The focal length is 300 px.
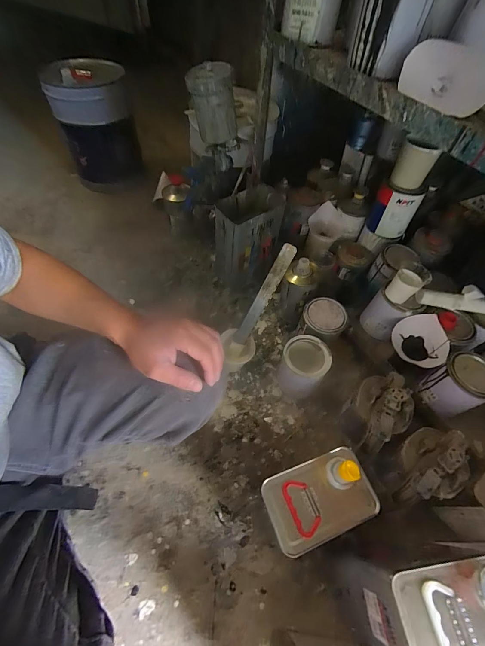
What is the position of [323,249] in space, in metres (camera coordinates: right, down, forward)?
(0.234, -0.213, 0.858)

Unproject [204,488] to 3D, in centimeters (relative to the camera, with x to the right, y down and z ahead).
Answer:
(-8.1, 34.9, 62.4)

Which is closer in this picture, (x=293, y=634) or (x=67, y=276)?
(x=67, y=276)

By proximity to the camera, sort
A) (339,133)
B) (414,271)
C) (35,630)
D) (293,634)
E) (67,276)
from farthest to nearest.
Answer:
(339,133) → (414,271) → (293,634) → (67,276) → (35,630)

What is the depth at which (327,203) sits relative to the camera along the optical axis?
87.4 centimetres

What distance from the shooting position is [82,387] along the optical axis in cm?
39.0

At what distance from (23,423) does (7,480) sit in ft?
0.23

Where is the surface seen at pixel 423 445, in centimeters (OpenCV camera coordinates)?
(34.0, 23.0, 55.6)

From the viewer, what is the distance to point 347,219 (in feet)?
2.86

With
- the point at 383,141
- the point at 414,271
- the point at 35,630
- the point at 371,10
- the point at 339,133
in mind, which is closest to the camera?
the point at 35,630

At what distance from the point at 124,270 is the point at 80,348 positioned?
1.845 feet

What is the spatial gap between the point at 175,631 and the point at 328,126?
143.3 cm

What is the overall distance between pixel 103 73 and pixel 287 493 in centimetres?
128.1

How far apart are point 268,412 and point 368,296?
42.0 centimetres

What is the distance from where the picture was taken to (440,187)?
831mm

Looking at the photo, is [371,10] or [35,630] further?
[371,10]

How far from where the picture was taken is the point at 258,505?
2.010 feet

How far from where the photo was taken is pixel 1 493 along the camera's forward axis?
360mm

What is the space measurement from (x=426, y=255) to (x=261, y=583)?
84.2 centimetres

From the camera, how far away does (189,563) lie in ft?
1.82

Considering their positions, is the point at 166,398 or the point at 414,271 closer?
the point at 166,398

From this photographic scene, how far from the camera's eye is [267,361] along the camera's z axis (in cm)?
79.0

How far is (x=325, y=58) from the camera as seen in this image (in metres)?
0.54
